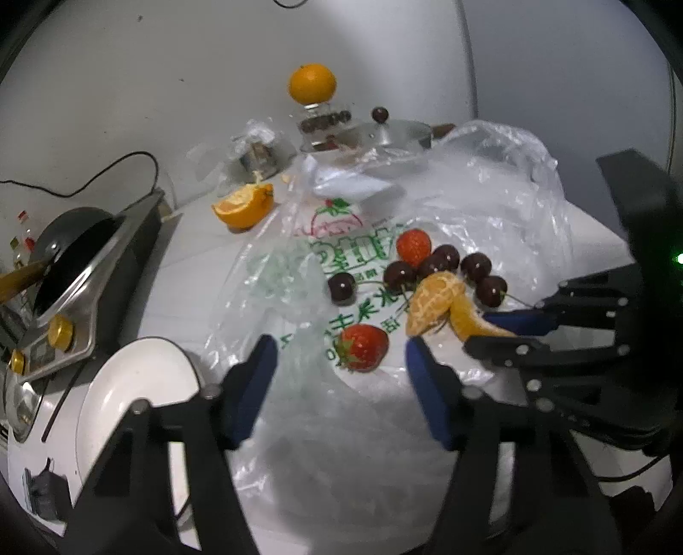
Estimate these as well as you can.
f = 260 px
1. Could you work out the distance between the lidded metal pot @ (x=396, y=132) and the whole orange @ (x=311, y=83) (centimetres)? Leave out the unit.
19.1
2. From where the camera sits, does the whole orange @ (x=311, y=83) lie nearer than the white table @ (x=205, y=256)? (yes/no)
No.
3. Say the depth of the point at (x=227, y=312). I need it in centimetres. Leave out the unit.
19.9
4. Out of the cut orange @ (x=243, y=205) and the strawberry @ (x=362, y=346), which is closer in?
strawberry
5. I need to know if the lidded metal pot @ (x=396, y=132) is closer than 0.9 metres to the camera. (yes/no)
Yes.
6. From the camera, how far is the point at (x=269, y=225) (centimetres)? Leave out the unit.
21.4
